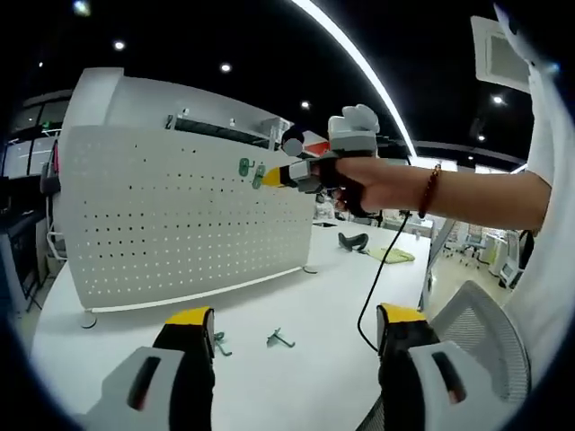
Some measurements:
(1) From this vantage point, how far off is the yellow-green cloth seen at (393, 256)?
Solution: Somewhere near 855 millimeters.
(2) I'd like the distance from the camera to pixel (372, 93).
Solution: Close to 2647 millimeters.
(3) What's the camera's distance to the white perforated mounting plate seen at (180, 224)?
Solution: I'd say 345 millimeters.
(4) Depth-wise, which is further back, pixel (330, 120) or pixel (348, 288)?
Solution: I'd go with pixel (348, 288).
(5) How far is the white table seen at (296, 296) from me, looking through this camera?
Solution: About 472 millimeters from the camera.
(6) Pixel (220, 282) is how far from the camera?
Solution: It's 439 millimeters away.
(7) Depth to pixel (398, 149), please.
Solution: Pixel (398, 149) sits about 4688 millimeters away.
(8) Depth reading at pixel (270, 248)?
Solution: 546 millimeters or so.
